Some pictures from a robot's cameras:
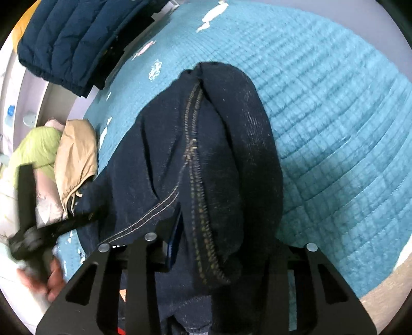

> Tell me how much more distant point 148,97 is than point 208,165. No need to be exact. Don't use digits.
two hundred forty-three millimetres
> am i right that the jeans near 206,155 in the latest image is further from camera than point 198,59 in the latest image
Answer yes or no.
no
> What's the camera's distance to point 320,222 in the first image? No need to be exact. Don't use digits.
ninety-one millimetres
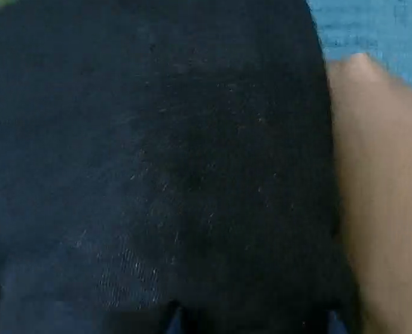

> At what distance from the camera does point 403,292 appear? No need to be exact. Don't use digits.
one hundred seven millimetres
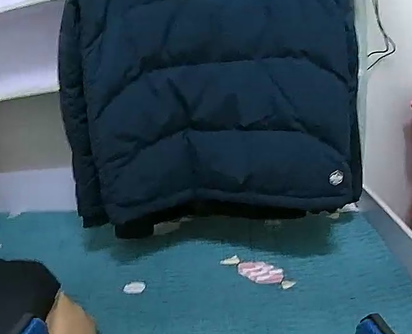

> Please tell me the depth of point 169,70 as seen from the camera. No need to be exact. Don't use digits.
seven hundred nine millimetres
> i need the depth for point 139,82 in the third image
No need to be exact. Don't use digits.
seven hundred one millimetres
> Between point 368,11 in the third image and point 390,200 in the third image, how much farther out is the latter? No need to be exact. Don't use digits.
one hundred seventy-one millimetres
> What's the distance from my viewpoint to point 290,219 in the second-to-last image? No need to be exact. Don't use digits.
one hundred nineteen millimetres
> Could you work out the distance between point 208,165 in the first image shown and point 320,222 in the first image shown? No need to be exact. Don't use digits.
ninety-two millimetres
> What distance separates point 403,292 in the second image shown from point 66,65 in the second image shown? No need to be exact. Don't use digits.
one hundred sixty-three millimetres
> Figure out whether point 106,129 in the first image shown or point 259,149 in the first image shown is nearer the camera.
point 259,149 in the first image shown
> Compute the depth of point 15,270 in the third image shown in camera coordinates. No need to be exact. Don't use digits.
five hundred sixty-three millimetres
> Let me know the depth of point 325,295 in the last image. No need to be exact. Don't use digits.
six hundred sixty-seven millimetres
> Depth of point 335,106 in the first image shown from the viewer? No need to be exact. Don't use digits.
one hundred two millimetres
